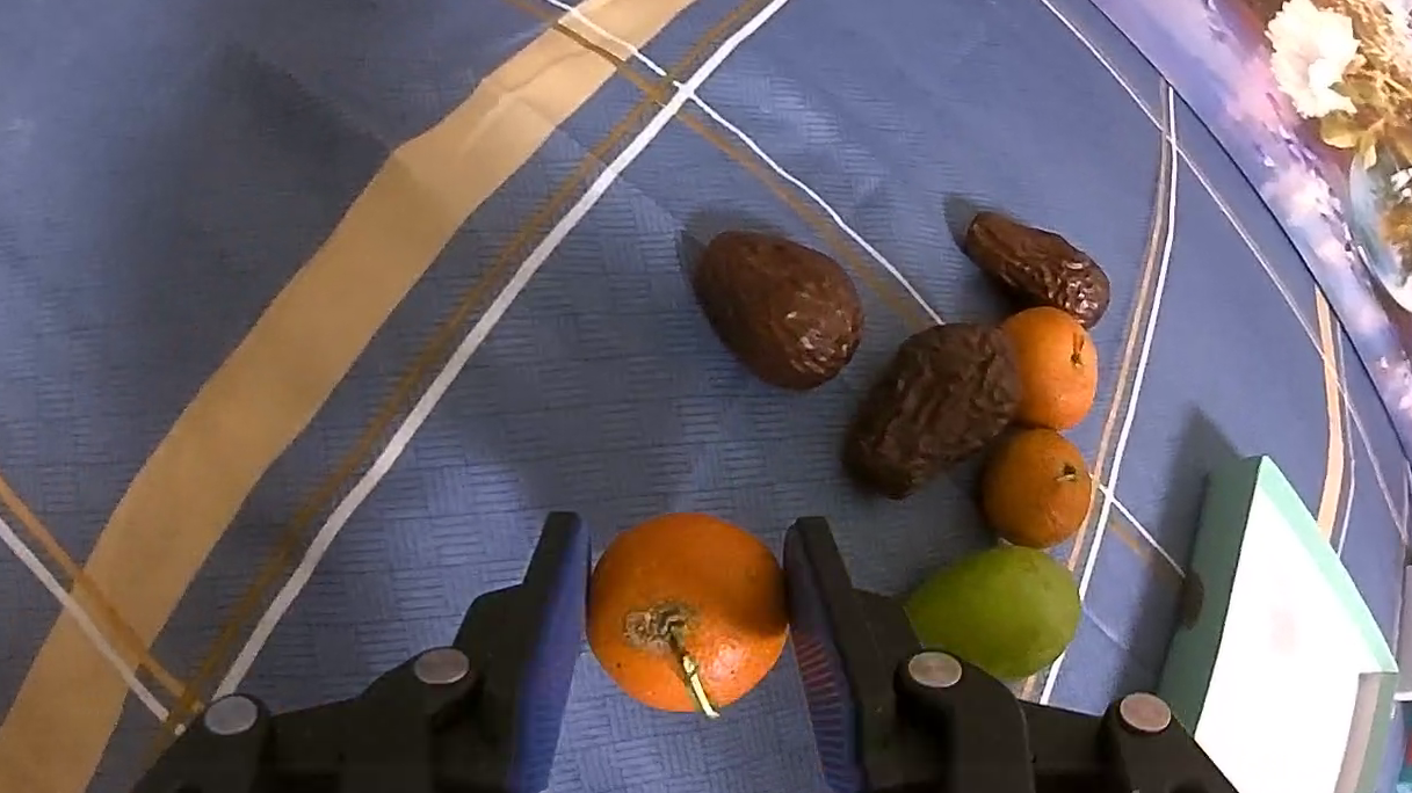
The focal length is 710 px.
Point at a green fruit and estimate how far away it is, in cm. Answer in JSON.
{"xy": [1004, 610], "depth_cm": 15.6}
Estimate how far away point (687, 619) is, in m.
0.11
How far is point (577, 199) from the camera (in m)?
0.18
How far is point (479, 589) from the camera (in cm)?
14.7
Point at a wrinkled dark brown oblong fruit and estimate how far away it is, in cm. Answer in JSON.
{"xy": [779, 300], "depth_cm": 16.9}
